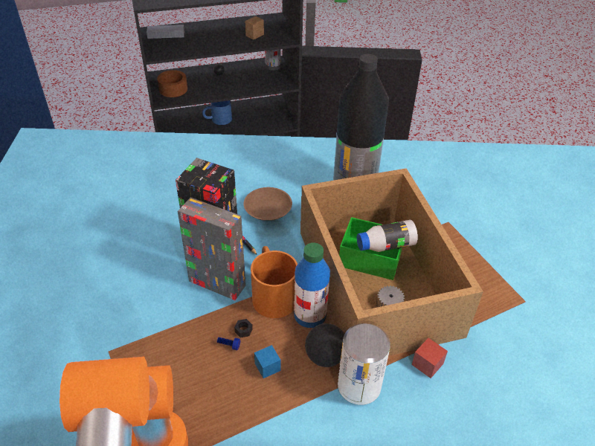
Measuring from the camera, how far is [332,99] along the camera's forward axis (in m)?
2.478

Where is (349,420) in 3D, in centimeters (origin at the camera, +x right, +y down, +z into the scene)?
(7.6, 29.0, 90.4)

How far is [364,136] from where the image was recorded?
3.599ft

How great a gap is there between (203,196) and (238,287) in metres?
0.172

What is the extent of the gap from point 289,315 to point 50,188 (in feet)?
1.907

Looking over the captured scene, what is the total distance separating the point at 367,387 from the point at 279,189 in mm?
484

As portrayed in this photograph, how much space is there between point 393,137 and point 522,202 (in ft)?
4.550

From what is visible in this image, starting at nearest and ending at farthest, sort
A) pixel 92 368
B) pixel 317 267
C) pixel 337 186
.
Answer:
pixel 92 368 < pixel 317 267 < pixel 337 186

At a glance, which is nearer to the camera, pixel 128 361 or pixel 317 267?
pixel 128 361

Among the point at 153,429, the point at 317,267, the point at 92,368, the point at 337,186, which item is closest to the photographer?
the point at 92,368

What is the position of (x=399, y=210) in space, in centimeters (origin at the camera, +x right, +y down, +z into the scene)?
(19.3, -2.3, 117.1)

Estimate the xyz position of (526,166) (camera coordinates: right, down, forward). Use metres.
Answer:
(0.495, -0.121, 1.332)

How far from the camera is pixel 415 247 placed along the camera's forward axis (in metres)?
1.124

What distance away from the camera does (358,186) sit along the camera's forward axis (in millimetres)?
1114

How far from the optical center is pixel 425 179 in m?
1.296

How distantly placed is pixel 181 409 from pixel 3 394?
0.270 meters

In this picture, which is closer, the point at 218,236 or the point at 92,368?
the point at 92,368

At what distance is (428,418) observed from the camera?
0.909m

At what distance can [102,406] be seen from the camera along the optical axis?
0.554 meters

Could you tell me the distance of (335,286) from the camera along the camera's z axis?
3.229 ft

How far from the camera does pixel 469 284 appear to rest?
939 mm

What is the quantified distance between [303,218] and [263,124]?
129.2cm
